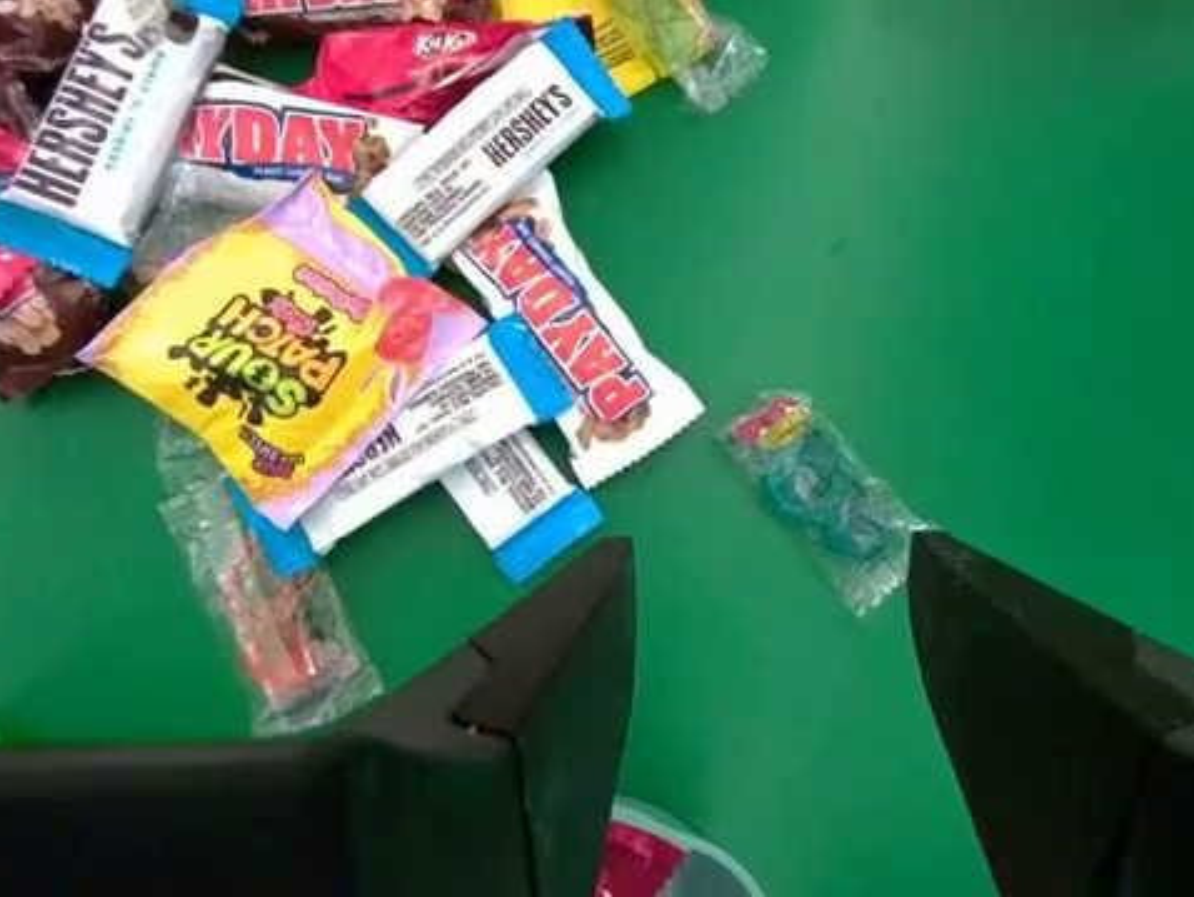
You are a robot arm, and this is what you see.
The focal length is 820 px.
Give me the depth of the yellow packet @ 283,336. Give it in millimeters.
Maybe 221 millimeters.
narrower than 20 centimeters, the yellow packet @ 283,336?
yes
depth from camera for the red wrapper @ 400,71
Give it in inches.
About 10 inches from the camera.
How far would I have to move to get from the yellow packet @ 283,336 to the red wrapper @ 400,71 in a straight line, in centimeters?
Around 9 centimeters.
